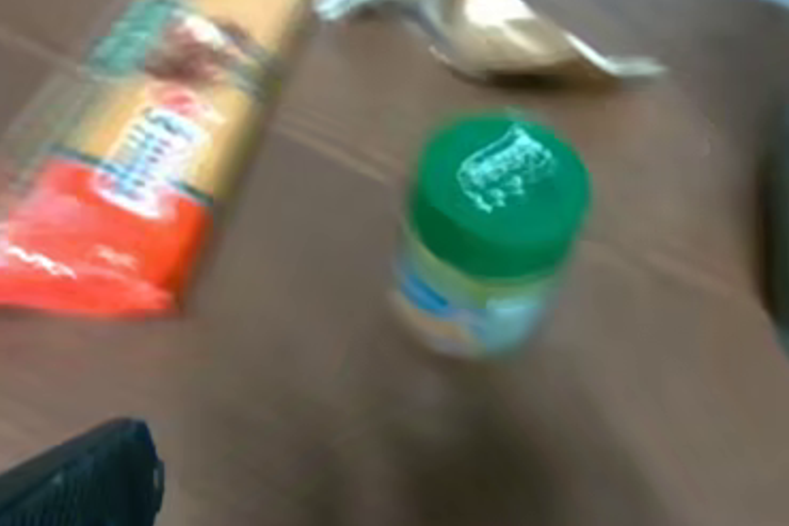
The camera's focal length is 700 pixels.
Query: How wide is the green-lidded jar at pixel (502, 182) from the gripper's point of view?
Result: 0.058 m
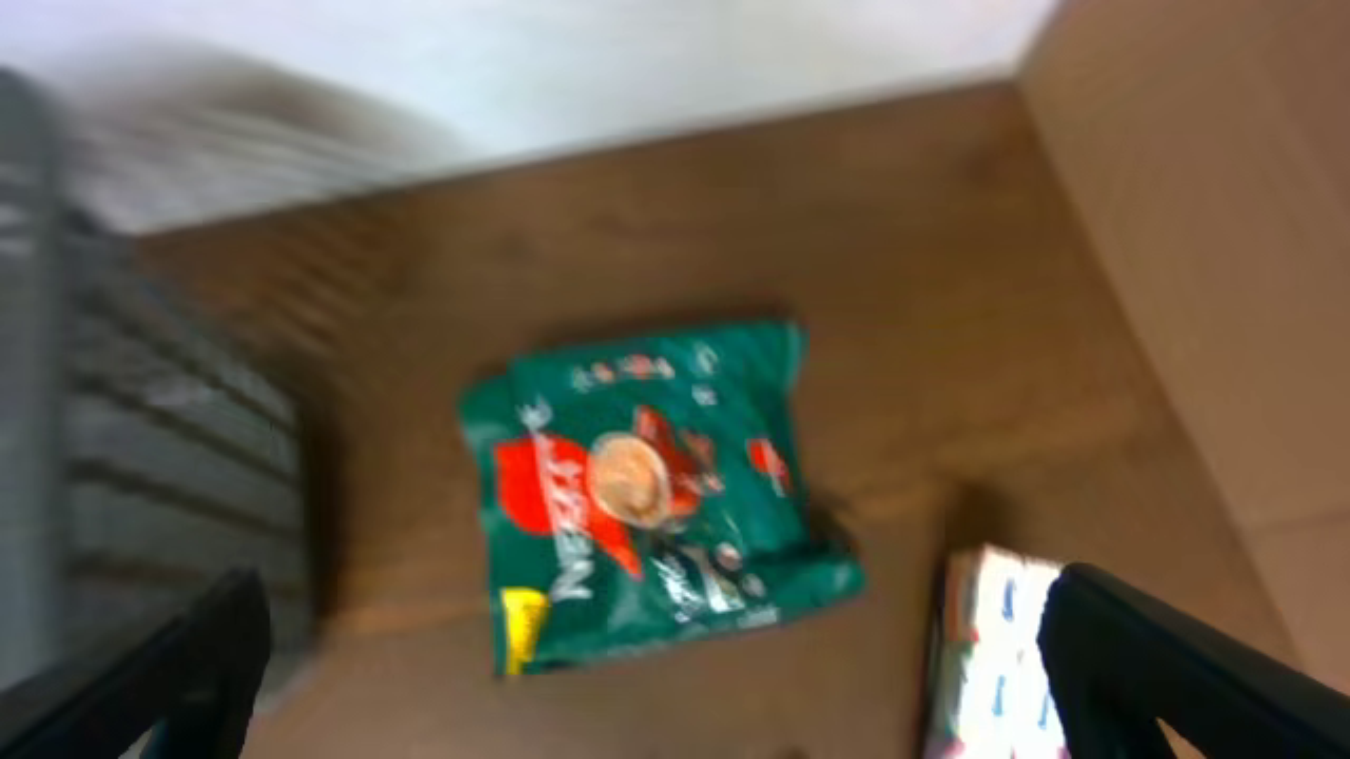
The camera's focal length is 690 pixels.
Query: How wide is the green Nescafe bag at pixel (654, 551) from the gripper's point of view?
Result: 0.211 m
